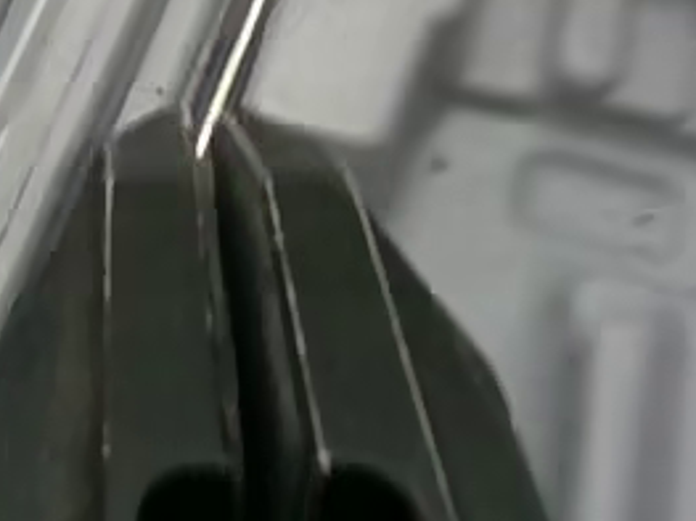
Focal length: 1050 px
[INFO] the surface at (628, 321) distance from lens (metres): 0.104
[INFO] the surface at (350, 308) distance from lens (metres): 0.070
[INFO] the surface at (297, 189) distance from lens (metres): 0.087
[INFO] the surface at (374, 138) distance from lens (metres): 0.105
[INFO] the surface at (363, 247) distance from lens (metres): 0.077
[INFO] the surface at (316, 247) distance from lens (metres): 0.076
